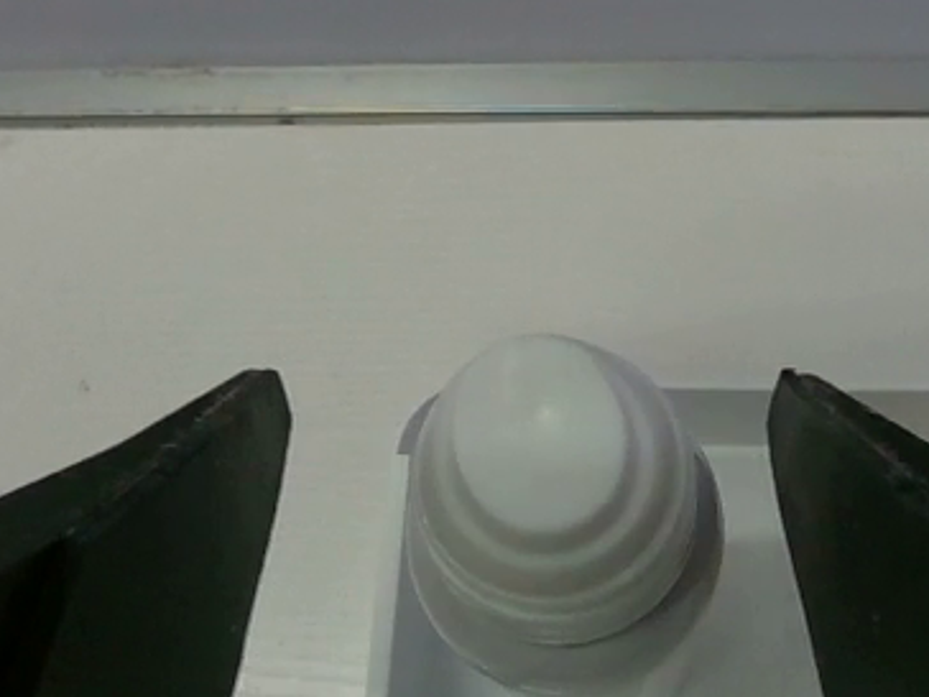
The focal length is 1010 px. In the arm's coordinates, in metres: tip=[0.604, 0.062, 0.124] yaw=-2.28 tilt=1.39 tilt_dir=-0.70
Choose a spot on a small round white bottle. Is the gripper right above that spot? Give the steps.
Small round white bottle: at (557, 476)
Spot straight below the gripper: (570, 573)
Error right in the picture ≈ 0.008 m
Error up in the picture ≈ -0.025 m (as if seen from straight overhead; perspective puts the point's pixel above the landing spot)
Picture right, in the arm's axes = (cos(yaw), sin(yaw)) = (cos(-2.28), sin(-2.28)) = (-0.651, -0.759)
Picture up, in the arm's axes = (-sin(yaw), cos(yaw)) = (0.759, -0.651)
Move = error right × picture right + error up × picture up = 0.008 × (-0.651, -0.759) + (-0.025) × (0.759, -0.651) = (-0.024, 0.010) m
Target = tip + move = (0.604, 0.062) + (-0.024, 0.010) = (0.580, 0.072) m
Length of the move = √((-0.024)² + 0.010²) = 0.026 m
Lined up (within 0.02 m)? 0.026 ≥ 0.02, so no
